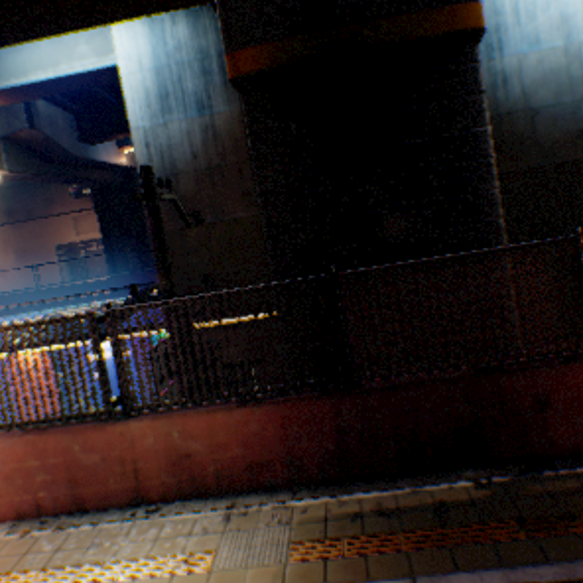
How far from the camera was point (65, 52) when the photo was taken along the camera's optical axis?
683 inches

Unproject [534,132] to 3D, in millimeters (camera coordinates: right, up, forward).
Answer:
(6422, 4266, 16931)

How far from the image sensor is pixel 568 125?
55.3 ft

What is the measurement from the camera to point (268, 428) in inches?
270

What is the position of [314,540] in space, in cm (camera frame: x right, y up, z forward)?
(18, -224, 586)

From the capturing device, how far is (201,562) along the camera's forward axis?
5776 mm

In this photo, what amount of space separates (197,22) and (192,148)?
11.4 feet

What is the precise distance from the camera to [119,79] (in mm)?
18995

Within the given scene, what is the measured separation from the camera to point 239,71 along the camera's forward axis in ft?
26.1

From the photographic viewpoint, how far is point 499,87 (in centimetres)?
1682

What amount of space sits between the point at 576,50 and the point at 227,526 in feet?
51.2

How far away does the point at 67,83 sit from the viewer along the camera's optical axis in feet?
60.2

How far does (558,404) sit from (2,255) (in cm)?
5304

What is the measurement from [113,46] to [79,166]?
15.8 metres

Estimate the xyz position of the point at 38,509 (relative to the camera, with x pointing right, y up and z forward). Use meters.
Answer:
(-2.89, -2.45, 7.16)

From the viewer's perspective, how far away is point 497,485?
6.38 m

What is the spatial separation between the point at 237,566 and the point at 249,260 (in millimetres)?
12684

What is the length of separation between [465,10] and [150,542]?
23.0 feet
